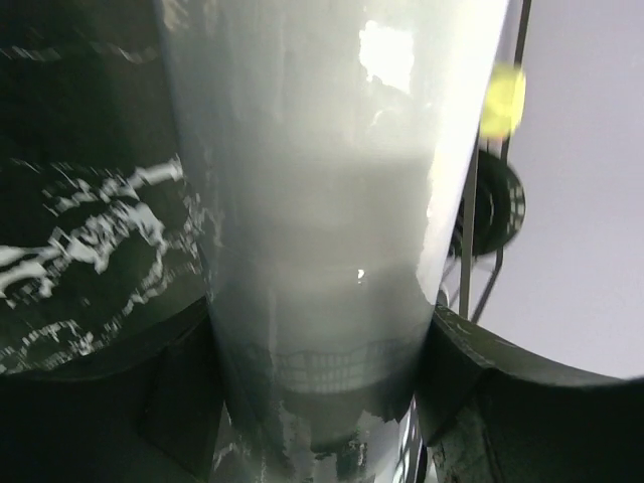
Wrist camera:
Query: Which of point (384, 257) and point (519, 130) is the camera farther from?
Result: point (519, 130)
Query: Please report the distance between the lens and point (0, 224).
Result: 158 millimeters
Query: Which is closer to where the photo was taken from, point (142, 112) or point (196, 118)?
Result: point (196, 118)
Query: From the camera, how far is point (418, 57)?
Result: 60 millimeters
